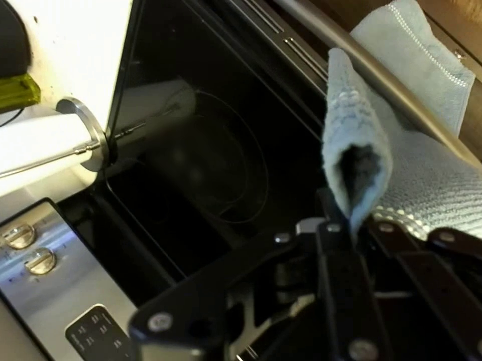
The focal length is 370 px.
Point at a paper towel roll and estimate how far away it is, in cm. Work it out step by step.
Location: (21, 143)
Edge pixels: (1, 127), (24, 186)
Size in the image = √((24 - 1)² + (186 - 127)²) = 63 px
Real size ≈ 11.7 cm
Distance = focal length × real size / size in the image = 370 × 11.7 / 63 = 68.7 cm
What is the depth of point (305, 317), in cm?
8.9
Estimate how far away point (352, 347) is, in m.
0.069
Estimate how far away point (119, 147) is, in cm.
74.7
